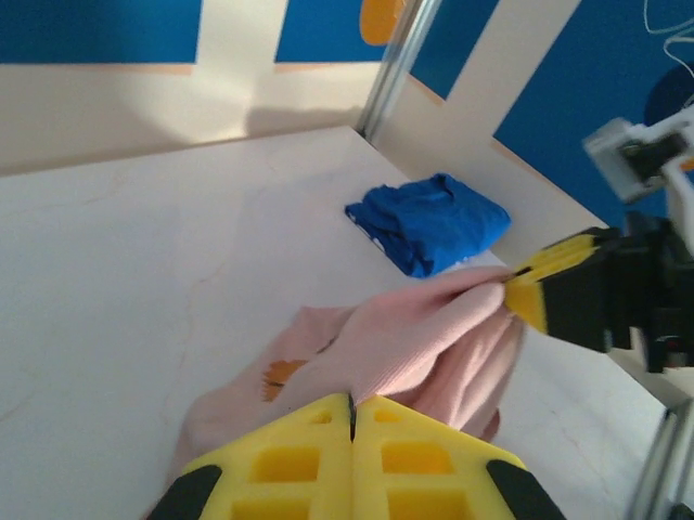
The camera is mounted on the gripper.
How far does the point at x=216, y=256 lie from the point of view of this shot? Approx. 19.9 in
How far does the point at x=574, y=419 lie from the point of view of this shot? Approx. 20.5 in
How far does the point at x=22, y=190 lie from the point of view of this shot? Approx. 18.6 in
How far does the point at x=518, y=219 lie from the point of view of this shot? Approx. 29.0 in
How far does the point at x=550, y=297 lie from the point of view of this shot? Approx. 9.8 in
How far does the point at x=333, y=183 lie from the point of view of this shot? Approx. 27.3 in
